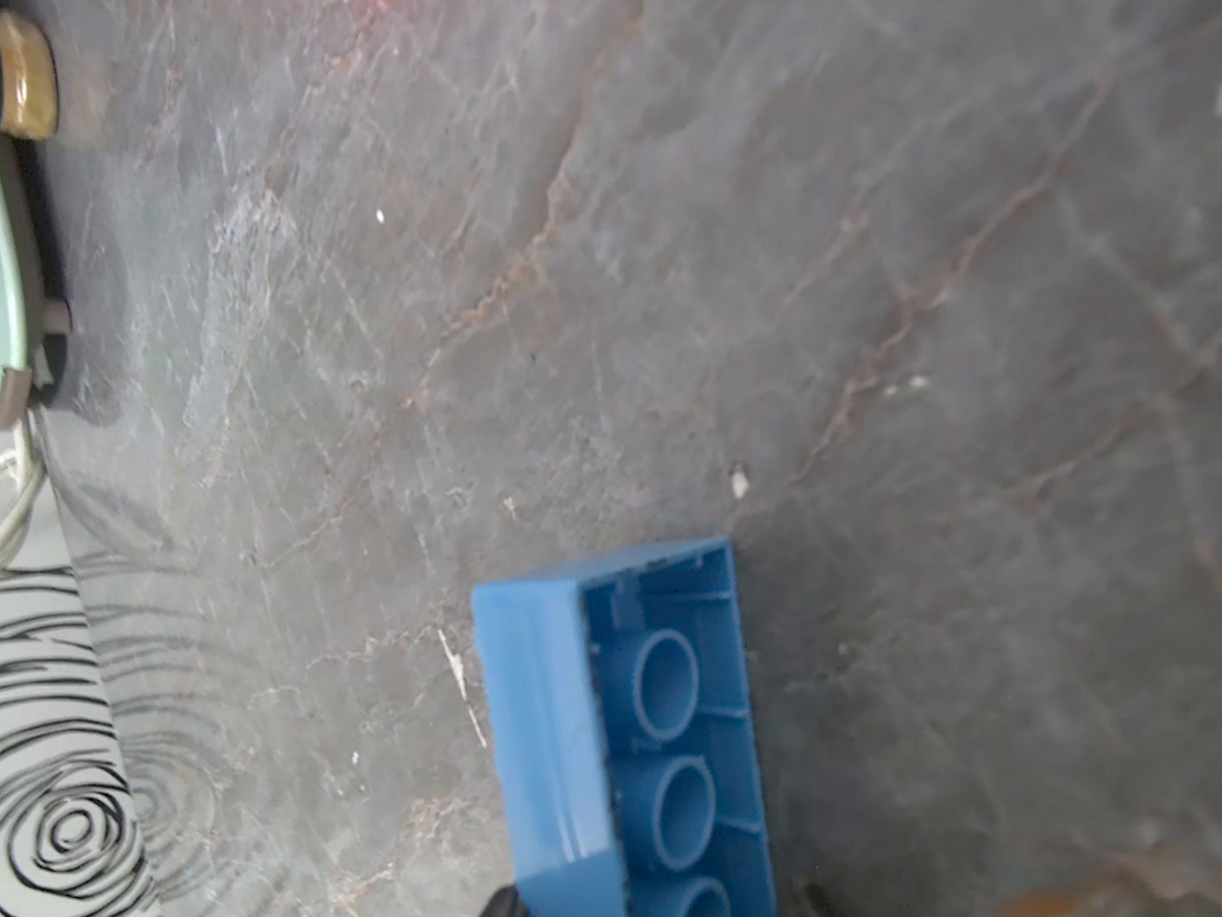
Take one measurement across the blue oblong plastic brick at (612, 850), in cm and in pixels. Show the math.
True size ~ 3.4 cm
Endpoints: (514, 863), (767, 831)
Apparent size = sqrt((767 - 514)**2 + (863 - 831)**2) = 255 px
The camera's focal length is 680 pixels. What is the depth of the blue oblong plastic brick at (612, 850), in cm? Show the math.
Distance = focal length * true size / apparent size = 680 * 3.4 / 255 = 9.1 cm
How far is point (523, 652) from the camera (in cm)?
8.1
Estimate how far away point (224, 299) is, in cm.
19.2
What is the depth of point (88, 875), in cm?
39.1
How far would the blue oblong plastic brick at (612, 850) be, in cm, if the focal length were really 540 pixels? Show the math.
Distance = focal length * true size / apparent size = 540 * 3.4 / 255 = 7.2 cm
